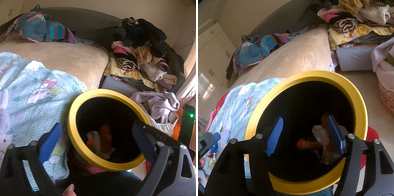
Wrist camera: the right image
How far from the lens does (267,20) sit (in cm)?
120.1

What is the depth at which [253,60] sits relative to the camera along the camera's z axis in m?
0.948

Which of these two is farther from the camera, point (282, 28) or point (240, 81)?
point (282, 28)

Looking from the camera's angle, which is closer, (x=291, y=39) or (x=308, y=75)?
(x=308, y=75)

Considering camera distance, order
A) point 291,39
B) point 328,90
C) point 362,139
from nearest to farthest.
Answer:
point 362,139 → point 328,90 → point 291,39

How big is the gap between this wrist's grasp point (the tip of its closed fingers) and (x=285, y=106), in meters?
0.139

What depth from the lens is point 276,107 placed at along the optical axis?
26.3 cm

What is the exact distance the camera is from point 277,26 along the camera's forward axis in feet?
3.962

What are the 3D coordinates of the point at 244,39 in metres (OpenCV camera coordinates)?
(-1.129, -1.208, 1.463)

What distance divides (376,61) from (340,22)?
410 millimetres

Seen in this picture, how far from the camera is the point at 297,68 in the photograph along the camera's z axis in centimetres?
41.5

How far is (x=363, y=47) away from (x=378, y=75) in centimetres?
30.9

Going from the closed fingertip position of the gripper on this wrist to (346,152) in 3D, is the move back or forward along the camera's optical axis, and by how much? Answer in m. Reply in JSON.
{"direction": "back", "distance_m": 0.072}

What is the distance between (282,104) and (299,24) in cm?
136.0

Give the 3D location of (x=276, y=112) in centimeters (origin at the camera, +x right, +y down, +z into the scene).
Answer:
(-5.5, 4.2, 26.0)

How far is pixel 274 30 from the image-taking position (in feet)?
4.225

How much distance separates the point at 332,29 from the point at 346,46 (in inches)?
7.64

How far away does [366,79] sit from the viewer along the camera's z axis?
23.89 inches

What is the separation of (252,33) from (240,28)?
771 millimetres

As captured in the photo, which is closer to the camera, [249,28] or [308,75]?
[308,75]

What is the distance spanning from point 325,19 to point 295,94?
81.5cm

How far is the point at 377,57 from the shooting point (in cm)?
32.7

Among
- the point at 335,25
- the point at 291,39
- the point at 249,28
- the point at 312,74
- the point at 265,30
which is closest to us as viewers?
the point at 312,74

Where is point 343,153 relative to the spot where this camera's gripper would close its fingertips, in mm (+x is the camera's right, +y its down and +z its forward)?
(25, 12, -71)

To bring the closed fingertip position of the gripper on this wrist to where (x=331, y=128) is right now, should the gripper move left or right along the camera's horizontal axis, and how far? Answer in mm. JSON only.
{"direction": "right", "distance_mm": 26}

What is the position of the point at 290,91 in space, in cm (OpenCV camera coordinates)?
(-1.4, -1.9, 25.9)

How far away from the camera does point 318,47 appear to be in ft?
1.793
